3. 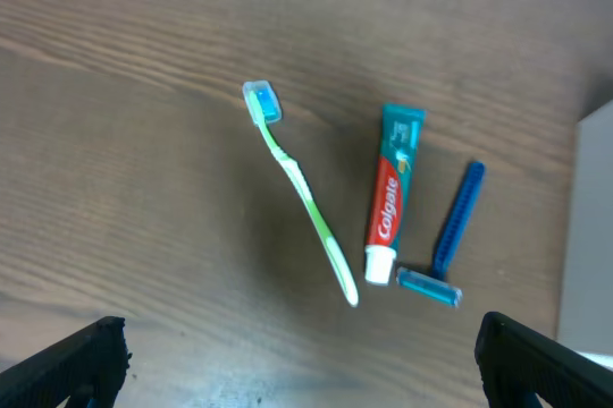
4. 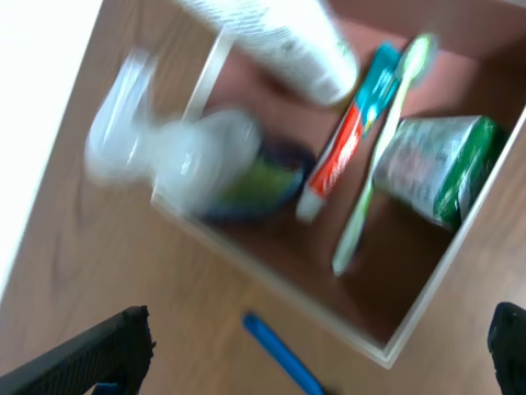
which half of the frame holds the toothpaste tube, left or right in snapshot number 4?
Right.
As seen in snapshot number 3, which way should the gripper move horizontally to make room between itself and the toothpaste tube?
Left.
